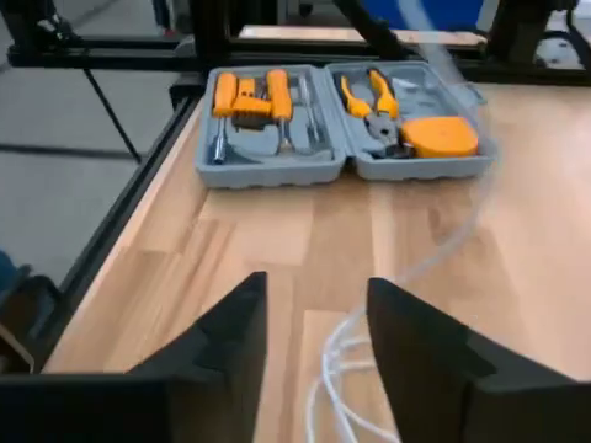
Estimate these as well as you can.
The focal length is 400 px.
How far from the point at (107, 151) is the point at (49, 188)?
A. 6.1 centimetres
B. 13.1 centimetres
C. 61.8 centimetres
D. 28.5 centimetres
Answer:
D.
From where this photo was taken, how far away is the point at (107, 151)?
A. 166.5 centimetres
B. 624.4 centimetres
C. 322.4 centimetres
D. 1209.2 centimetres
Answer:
A.
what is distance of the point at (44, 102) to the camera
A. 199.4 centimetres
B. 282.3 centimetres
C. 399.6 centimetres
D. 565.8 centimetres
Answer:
A.
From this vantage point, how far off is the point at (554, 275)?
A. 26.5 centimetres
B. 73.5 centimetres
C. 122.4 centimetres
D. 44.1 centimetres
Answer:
A.
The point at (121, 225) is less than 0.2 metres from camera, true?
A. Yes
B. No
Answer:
B.
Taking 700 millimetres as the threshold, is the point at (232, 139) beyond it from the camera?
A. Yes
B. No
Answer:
B.
